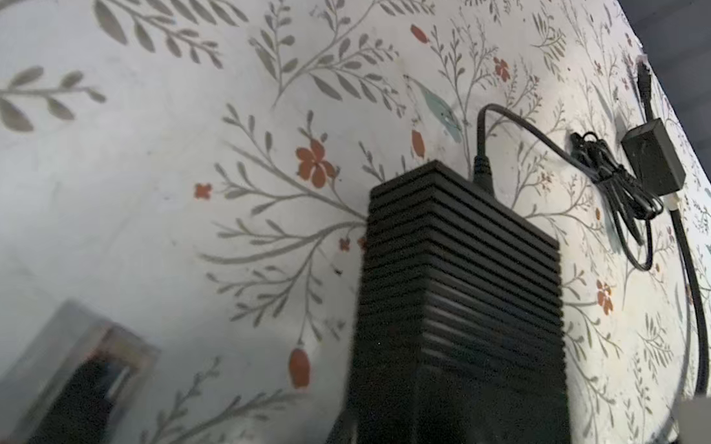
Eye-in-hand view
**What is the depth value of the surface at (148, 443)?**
About 8.8 centimeters from the camera.

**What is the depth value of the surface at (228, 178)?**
About 11.0 centimeters from the camera.

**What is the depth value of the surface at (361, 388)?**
About 10.6 centimeters from the camera.

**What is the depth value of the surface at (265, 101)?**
About 12.2 centimeters from the camera.

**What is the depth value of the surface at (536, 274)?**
About 12.9 centimeters from the camera.

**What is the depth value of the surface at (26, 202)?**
About 8.6 centimeters from the camera.

